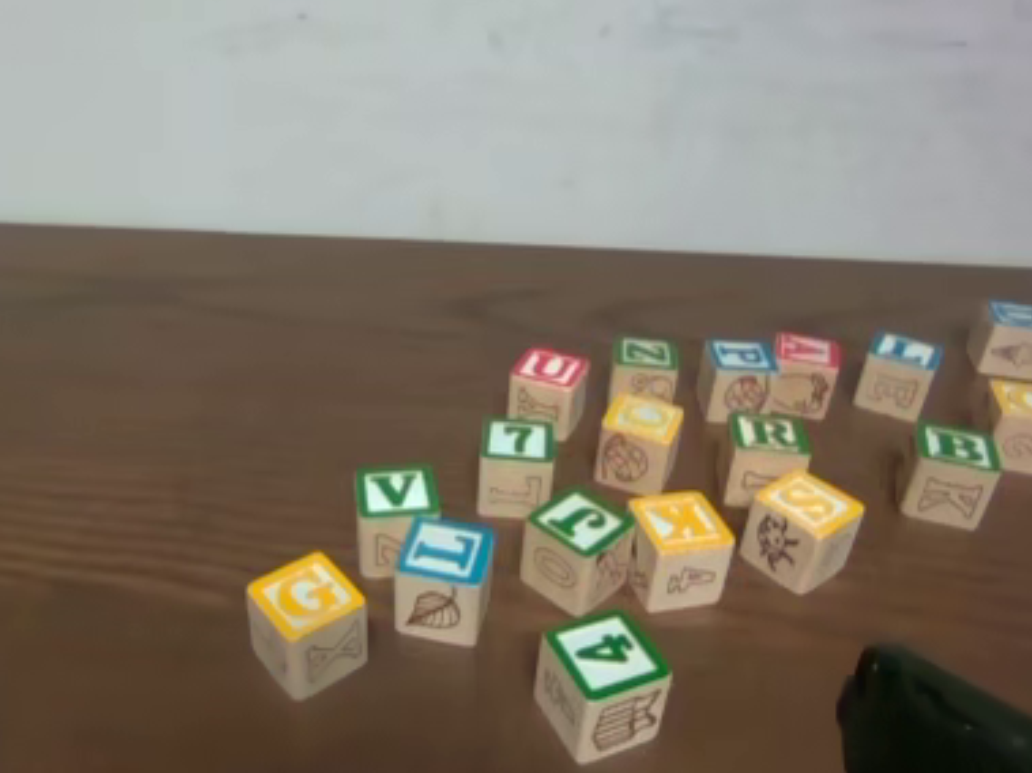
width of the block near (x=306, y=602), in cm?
4.2 cm
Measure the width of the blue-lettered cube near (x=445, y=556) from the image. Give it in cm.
3.3 cm
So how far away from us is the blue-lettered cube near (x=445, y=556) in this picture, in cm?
30.7 cm
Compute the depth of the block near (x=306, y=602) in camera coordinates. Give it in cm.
28.9 cm
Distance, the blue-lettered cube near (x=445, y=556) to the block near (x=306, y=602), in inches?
2.0 in
